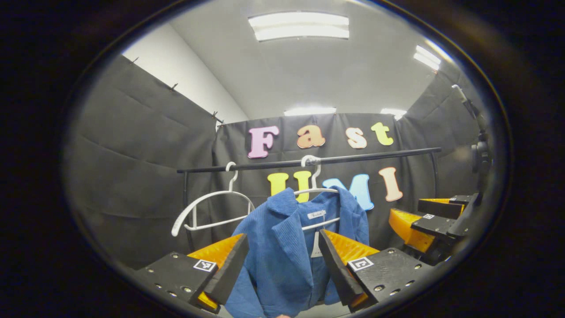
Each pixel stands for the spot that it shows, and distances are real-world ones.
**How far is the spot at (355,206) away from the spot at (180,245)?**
3.6 ft

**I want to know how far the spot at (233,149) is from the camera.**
4.2 ft

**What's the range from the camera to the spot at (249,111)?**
9.7 ft

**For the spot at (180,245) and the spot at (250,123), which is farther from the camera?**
the spot at (250,123)

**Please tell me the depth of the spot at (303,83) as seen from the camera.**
6.8 ft

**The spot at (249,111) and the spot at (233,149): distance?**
6.8 ft

